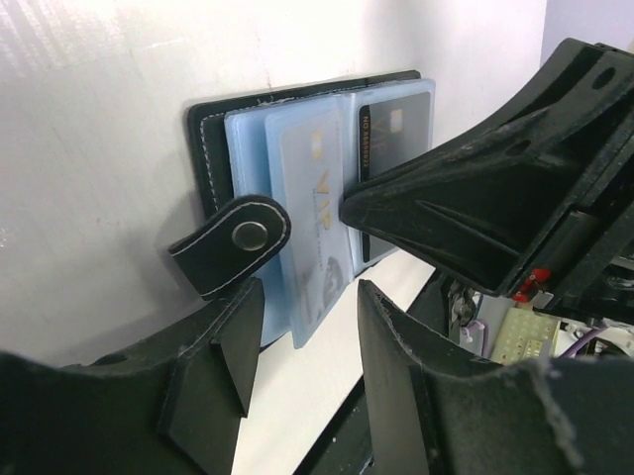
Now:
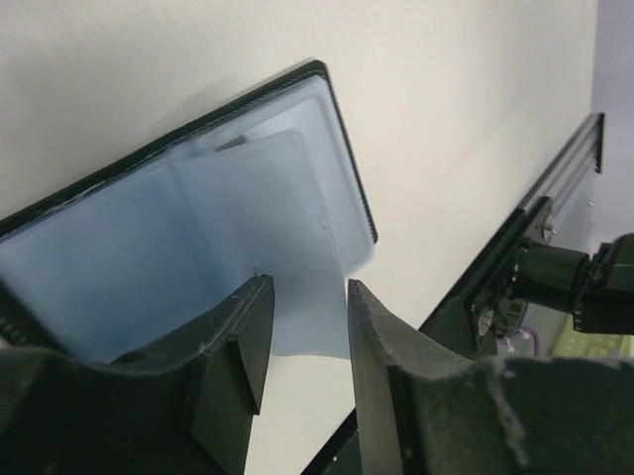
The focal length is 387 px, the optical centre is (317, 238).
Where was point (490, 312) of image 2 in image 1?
[461, 299]
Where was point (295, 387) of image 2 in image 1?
[311, 359]
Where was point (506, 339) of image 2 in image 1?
[466, 330]
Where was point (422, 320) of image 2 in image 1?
[409, 302]
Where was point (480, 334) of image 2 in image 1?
[452, 321]
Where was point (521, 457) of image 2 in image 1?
on the gripper
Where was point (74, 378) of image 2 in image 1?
on the gripper
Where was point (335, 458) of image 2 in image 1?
[334, 439]
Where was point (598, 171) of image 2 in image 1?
hidden
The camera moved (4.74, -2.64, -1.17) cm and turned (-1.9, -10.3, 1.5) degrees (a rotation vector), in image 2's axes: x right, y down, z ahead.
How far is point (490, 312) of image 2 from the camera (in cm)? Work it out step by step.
Match in image 1: (461, 299)
Lens distortion: small
With the camera's turn undone = (461, 299) rotated by (1.9, 10.3, -1.5) degrees = (548, 286)
Disparity in x = 548 − 490 = 58 px
Pixels from centre = 548 − 317 = 231 px
Depth = (focal length × move right − pixels from centre × move ahead) ÷ disparity = (387 × 4.74 − 231 × (-1.17)) ÷ 58 = (1834.38 − (-270.27)) ÷ 58 = 2104.65 ÷ 58 = 36.3 cm
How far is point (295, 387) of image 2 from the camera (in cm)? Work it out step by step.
Match in image 1: (311, 359)
Lens distortion: small
With the camera's turn undone = (311, 359) rotated by (1.9, 10.3, -1.5) degrees = (384, 346)
Disparity in x = 384 − 295 = 89 px
Pixels from centre = 384 − 317 = 67 px
Depth = (focal length × move right − pixels from centre × move ahead) ÷ disparity = (387 × 4.74 − 67 × (-1.17)) ÷ 89 = (1834.38 − (-78.39)) ÷ 89 = 1912.77 ÷ 89 = 21.5 cm
